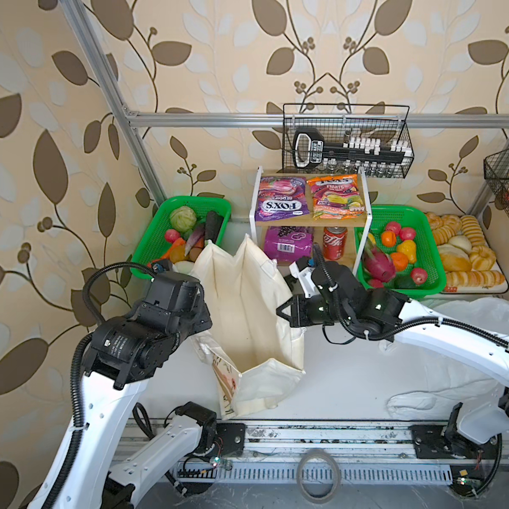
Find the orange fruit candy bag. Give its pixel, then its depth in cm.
(331, 199), 77.0 cm
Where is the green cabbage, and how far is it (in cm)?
(183, 219), 112.2 cm
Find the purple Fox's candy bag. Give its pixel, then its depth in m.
(275, 200), 0.781 m
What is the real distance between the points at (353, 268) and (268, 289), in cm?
28.2
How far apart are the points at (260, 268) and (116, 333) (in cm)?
36.7
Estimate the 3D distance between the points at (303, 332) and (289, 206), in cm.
30.8
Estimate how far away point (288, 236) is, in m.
0.868
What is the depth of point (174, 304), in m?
0.452
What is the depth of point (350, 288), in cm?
54.7
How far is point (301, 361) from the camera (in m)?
0.604
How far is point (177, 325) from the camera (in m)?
0.459
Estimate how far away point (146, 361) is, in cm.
38.8
